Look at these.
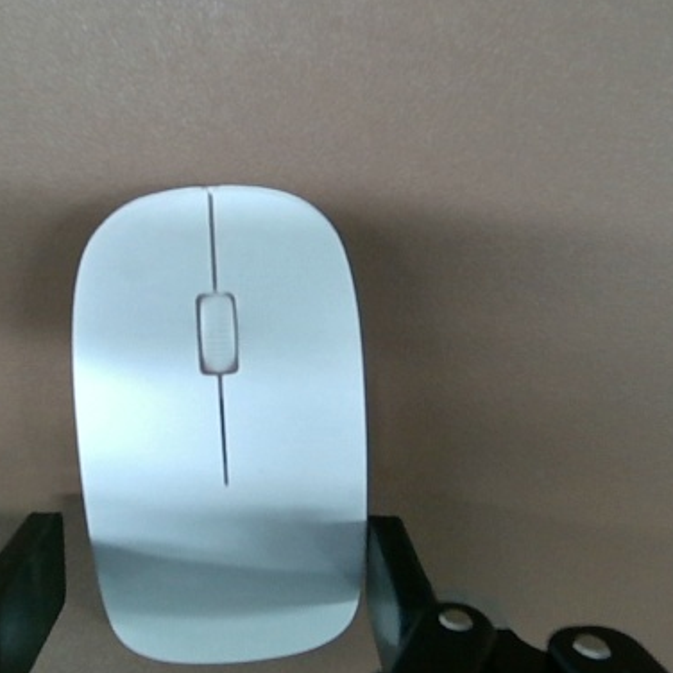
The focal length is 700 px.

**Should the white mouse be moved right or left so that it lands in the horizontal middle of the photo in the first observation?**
Right.

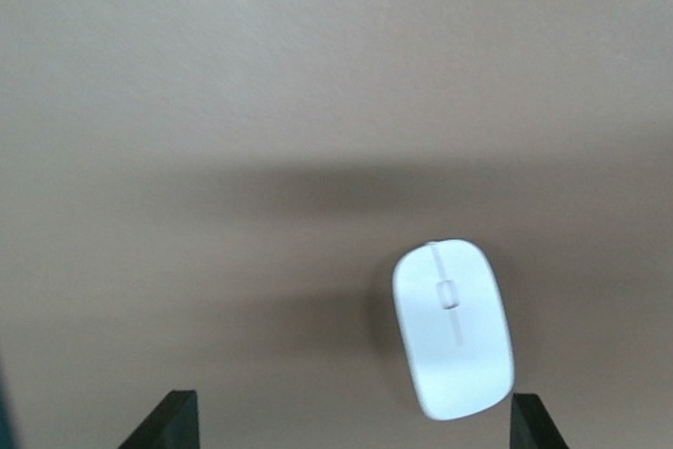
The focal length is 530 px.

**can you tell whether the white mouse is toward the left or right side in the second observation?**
Right.

